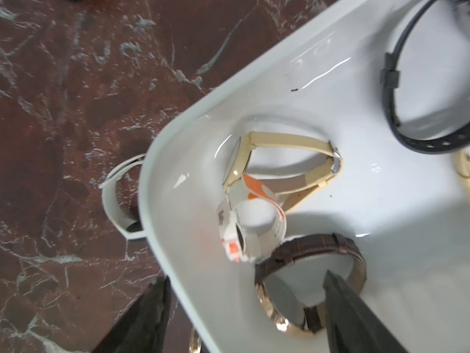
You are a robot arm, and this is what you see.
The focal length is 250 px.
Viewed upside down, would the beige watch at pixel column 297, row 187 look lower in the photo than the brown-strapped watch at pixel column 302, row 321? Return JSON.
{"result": "yes"}
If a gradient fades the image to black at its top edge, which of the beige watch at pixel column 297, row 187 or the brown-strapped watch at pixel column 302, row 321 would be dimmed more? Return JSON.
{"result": "the beige watch"}
